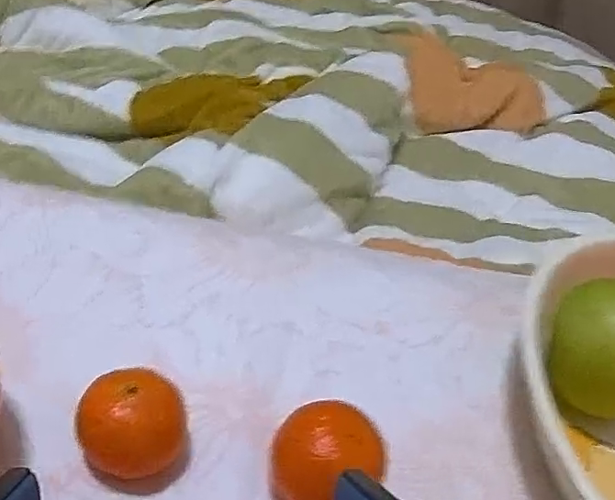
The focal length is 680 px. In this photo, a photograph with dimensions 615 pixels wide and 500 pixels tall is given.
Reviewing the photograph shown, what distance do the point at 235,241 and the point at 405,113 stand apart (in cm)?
51.6

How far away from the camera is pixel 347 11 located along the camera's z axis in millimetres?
1017

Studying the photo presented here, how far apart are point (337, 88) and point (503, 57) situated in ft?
1.309

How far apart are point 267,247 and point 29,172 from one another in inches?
15.48

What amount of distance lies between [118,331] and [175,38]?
69.0cm

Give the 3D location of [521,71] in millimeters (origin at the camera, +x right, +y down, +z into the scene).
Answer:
(301, -247, 896)

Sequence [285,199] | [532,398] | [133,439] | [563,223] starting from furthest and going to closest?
[563,223] → [285,199] → [532,398] → [133,439]

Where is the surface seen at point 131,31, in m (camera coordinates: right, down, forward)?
(-0.226, -0.298, 0.873)

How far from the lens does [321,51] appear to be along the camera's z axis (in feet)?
2.834

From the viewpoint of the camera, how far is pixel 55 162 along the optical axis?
2.053 ft

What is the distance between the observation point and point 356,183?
2.171 feet

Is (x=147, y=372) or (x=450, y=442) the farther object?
(x=450, y=442)

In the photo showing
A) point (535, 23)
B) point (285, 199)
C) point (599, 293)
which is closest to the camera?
point (599, 293)

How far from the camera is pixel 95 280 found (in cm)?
27.3

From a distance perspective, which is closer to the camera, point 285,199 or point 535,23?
point 285,199

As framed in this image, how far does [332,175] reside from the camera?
63.6 centimetres

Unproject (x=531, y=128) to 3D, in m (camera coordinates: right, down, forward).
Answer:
(0.294, -0.159, 0.850)

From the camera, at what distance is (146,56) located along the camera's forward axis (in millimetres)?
782

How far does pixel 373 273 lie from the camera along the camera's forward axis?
1.000 ft

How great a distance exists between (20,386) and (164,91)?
546mm

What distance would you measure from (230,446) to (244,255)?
9.7 cm

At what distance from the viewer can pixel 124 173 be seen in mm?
640

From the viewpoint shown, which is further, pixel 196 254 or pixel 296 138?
pixel 296 138
